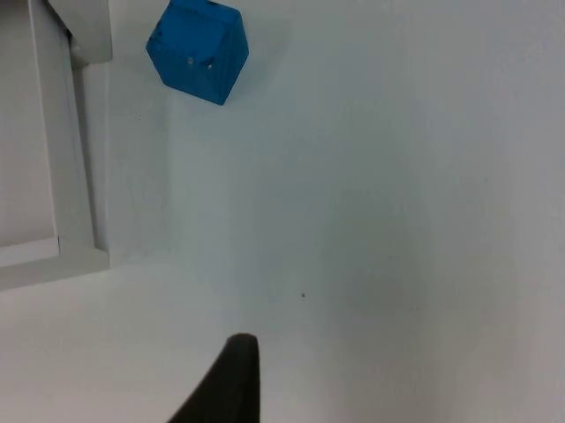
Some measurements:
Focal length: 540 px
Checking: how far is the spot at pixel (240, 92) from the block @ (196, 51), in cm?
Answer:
5.4cm.
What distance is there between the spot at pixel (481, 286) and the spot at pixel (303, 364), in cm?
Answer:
12.4cm.
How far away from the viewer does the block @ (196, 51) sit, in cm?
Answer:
35.5cm.
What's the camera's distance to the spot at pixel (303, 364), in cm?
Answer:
33.8cm.
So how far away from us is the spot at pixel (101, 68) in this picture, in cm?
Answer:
41.6cm.
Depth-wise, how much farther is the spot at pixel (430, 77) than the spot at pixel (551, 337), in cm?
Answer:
6.1cm.
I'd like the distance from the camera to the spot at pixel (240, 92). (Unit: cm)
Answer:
40.1cm.
